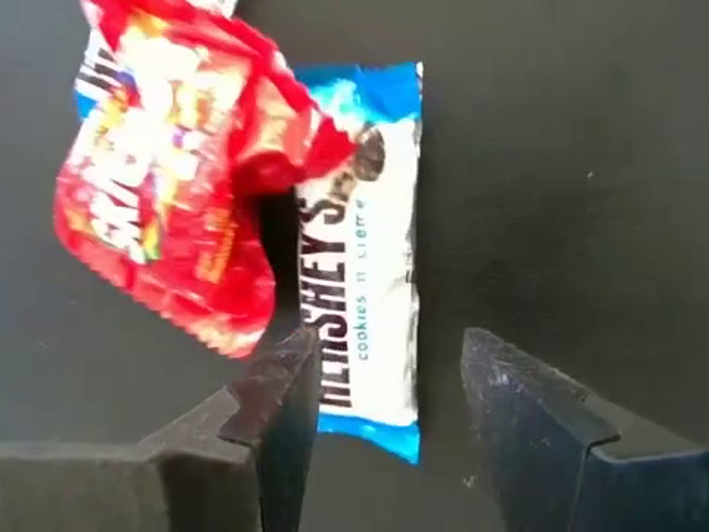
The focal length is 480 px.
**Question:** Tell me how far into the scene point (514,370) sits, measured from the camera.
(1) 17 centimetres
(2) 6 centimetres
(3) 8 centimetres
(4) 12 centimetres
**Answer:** 3

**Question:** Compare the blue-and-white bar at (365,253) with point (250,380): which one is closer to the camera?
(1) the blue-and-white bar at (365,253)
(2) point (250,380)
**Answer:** 2

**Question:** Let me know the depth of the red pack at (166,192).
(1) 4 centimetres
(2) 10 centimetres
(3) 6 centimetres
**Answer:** 2

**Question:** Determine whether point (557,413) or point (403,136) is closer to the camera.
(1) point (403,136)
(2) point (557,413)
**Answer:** 2

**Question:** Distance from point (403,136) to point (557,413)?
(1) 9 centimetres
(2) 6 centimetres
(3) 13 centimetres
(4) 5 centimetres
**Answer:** 2

